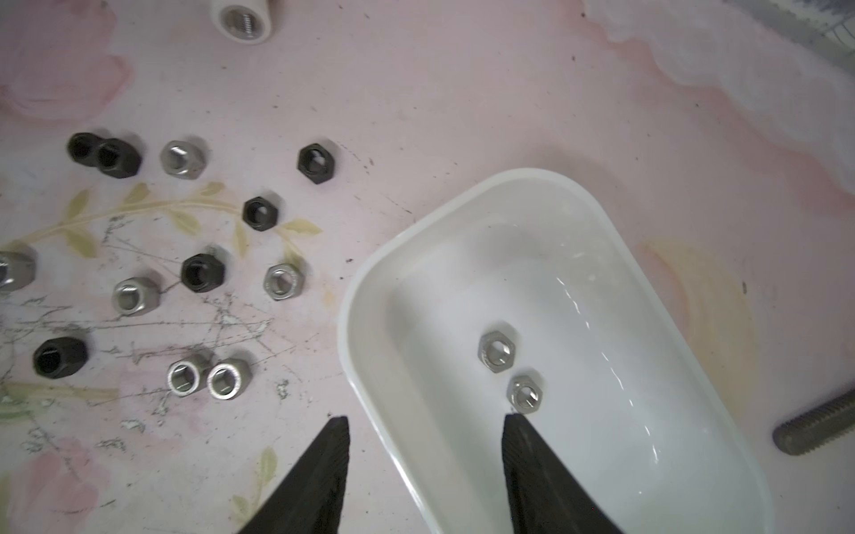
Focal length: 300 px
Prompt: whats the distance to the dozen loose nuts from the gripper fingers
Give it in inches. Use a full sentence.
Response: Measured at the fingertips, my distance to the dozen loose nuts is 6.9 inches.

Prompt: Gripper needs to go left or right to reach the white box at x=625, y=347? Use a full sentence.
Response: The lateral correction needed for the white box is to the right.

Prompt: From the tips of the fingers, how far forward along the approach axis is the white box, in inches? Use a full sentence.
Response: Projected onto the approach axis, the distance from the fingertips to the white box comes to 3.8 inches.

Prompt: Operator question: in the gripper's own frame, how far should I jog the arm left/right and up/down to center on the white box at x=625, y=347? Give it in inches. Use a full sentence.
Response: The in-plane displacement from the gripper axis to the white box at x=625, y=347 amounts to 5.4 inches right and 2.0 inches down.

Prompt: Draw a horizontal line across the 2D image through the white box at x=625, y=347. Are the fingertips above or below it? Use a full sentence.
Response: The fingertips appear below the white box at x=625, y=347 in the 2D image.

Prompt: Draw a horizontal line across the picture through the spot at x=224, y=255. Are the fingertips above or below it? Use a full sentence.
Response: The fingertips appear below the spot at x=224, y=255 in the picture.

